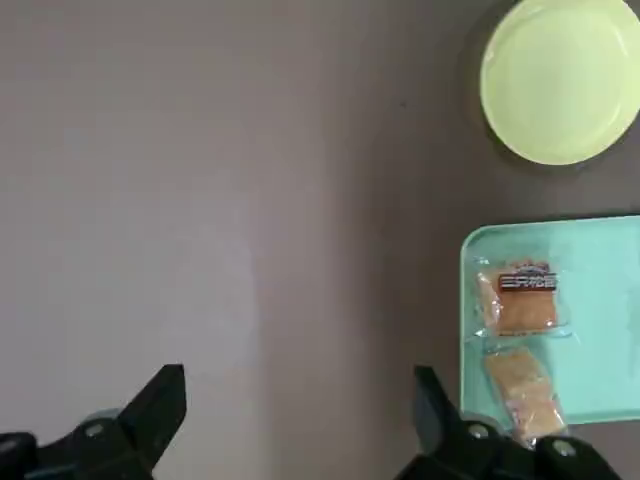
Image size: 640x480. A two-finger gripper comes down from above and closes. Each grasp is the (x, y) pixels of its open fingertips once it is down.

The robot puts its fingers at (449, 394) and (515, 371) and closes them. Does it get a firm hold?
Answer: No

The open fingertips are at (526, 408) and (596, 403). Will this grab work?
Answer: No

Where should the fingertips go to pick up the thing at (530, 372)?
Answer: [[491, 400], [558, 388]]

